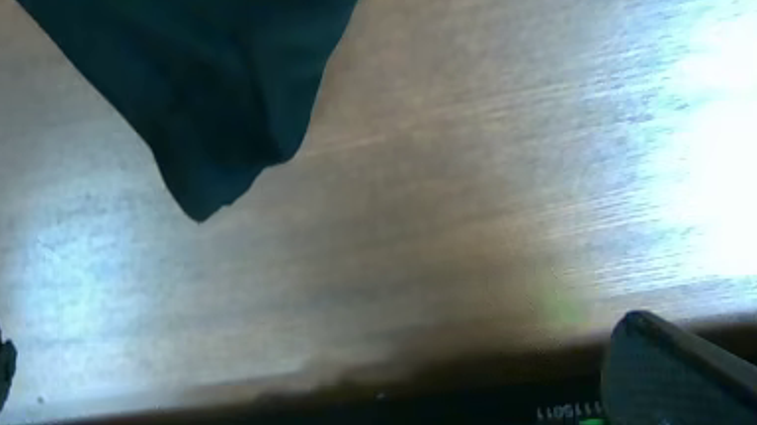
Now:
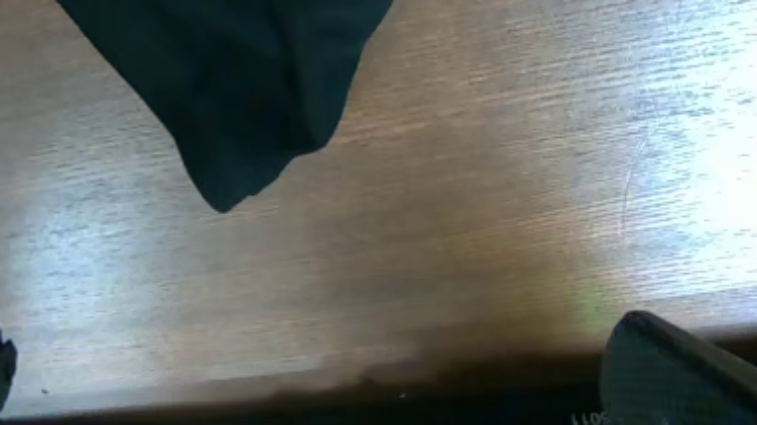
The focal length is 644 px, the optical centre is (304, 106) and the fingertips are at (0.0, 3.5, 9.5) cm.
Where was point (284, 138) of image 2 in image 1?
[253, 151]
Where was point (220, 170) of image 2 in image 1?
[195, 183]
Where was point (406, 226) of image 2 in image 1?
[374, 232]
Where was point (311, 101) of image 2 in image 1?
[276, 117]
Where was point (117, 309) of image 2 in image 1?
[107, 318]
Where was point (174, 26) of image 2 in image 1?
[150, 50]
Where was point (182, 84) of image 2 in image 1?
[159, 103]
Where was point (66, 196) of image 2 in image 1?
[56, 211]
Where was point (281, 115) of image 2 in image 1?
[250, 130]
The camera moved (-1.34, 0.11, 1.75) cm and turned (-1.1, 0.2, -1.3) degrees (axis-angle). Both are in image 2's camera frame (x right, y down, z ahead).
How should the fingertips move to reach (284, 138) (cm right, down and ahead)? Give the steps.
In image 1: (253, 151)
Lens distortion: small
Without the rotation = (253, 151) rotated by (1.1, -0.2, 1.3) degrees = (250, 137)
Parallax in x = 250 - 284 = -34 px
Pixels from centre = 250 - 304 = -54 px
Depth = (focal length × move right - pixels from centre × move ahead) / parallax = (644 × (-1.34) - (-54) × 1.75) / (-34) = (-862.96 - (-94.5)) / (-34) = -768.46 / (-34) = 22.6 cm
Right of the camera = (x - centre x) × depth / focal length = (284 - 304) × 22.6 / 644 = -0.7 cm
Down from the camera = (y - centre y) × depth / focal length = (138 - 106) × 22.6 / 644 = 1.1 cm
Offset = (right, down, depth) - fingertips = (-0.7, 1.1, 22.6) - (0.0, 3.5, 9.5) = (-0.7, -2.4, 13.1) cm
Between the fingers? no
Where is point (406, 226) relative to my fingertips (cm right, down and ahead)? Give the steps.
In image 1: (374, 232)
Lens distortion: small
Without the rotation = (374, 232) rotated by (1.1, -0.2, 1.3) degrees = (369, 221)
Parallax in x = 369 - 406 = -37 px
Pixels from centre = 369 - 304 = 65 px
Depth = (focal length × move right - pixels from centre × move ahead) / parallax = (644 × (-1.34) - 65 × 1.75) / (-37) = (-862.96 - 113.75) / (-37) = -976.71 / (-37) = 26.4 cm
Right of the camera = (x - centre x) × depth / focal length = (406 - 304) × 26.4 / 644 = 4.2 cm
Down from the camera = (y - centre y) × depth / focal length = (226 - 106) × 26.4 / 644 = 4.9 cm
Offset = (right, down, depth) - fingertips = (4.2, 4.9, 26.4) - (0.0, 3.5, 9.5) = (4.2, 1.4, 16.9) cm
Between the fingers? no
